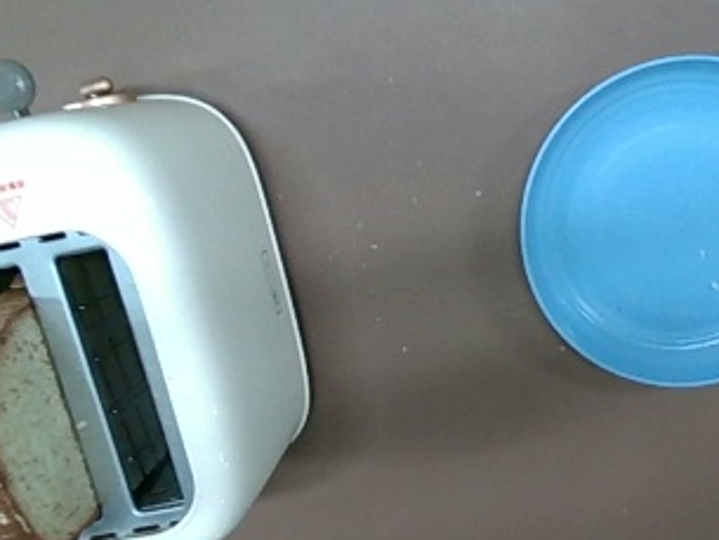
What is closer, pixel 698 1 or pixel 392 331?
pixel 698 1

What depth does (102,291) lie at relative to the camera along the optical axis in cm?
45.6

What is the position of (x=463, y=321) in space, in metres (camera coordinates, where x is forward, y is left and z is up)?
(0.575, -0.066, -0.033)

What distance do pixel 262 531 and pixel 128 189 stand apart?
0.298 meters

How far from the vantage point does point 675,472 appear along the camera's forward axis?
57.5cm

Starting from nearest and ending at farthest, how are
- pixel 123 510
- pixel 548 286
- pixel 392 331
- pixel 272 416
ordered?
pixel 123 510, pixel 272 416, pixel 548 286, pixel 392 331

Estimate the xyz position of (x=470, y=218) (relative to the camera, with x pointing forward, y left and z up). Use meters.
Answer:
(0.559, -0.069, 0.032)

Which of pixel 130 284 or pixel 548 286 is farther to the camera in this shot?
pixel 548 286

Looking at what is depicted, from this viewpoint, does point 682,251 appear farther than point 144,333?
Yes

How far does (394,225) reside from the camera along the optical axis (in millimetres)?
567

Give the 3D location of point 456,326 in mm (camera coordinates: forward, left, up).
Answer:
(576, -62, -36)

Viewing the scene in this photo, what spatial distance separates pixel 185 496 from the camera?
449 mm

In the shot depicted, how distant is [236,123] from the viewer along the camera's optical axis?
0.568 meters

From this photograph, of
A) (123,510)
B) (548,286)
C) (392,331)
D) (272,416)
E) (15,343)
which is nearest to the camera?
(15,343)

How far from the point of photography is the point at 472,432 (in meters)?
0.590

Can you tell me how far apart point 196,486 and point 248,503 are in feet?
0.116

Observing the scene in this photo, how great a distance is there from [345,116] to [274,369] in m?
0.156

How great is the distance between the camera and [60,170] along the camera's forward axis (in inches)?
16.57

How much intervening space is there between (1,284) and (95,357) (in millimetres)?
55

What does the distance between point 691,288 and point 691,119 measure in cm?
10.3

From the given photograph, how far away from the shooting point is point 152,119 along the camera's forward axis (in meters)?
0.479

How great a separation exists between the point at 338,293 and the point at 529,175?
14.3cm

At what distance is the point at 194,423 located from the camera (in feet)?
1.441
